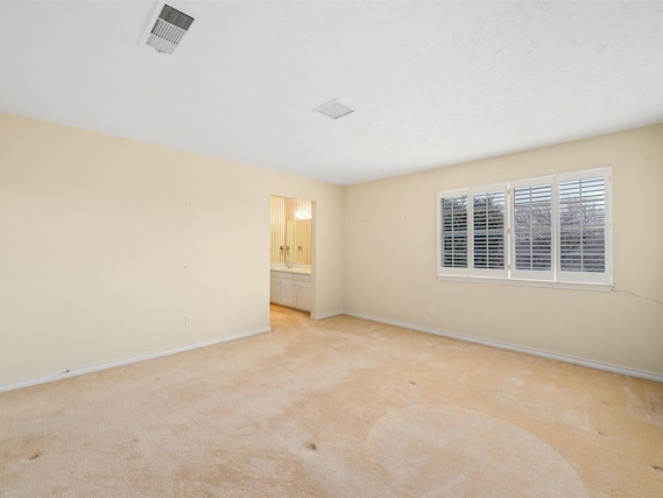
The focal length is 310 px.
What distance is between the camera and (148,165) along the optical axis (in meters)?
3.65

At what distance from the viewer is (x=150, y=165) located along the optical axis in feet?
12.0

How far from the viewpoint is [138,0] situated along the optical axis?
60.6 inches

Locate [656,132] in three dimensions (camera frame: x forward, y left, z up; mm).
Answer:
(3246, -3228, 1160)

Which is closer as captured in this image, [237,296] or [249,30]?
[249,30]

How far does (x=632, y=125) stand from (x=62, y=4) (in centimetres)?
472

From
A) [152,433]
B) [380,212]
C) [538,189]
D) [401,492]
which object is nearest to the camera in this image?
[401,492]

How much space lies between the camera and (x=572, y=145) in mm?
3706

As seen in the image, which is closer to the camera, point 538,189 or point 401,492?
point 401,492

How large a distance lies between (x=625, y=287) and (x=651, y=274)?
24 centimetres

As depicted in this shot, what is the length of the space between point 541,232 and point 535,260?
1.14 ft

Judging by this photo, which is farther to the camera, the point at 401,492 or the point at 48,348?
the point at 48,348

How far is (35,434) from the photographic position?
2144 millimetres

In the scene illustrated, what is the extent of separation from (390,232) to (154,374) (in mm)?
3978

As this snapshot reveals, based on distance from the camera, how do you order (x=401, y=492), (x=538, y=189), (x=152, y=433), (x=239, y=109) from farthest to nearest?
(x=538, y=189) > (x=239, y=109) > (x=152, y=433) > (x=401, y=492)

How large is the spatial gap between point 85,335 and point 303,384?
237cm

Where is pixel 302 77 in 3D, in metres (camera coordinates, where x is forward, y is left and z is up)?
(2.26, 0.22, 1.24)

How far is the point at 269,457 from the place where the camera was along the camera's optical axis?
1.97 metres

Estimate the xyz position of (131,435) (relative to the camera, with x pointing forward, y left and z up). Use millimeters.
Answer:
(2163, 1429, -1326)

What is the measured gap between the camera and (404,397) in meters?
2.83

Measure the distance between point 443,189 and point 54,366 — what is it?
206 inches

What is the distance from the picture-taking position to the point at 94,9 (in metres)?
1.59

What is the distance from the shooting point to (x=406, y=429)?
233cm
